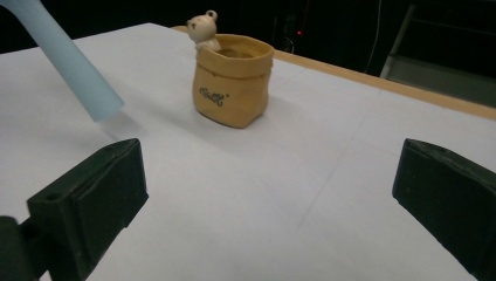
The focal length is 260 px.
The camera depth at the small tan cup at (x=232, y=79) is 0.238 m.
The true width of the small tan cup at (x=232, y=79) is 0.076 m.
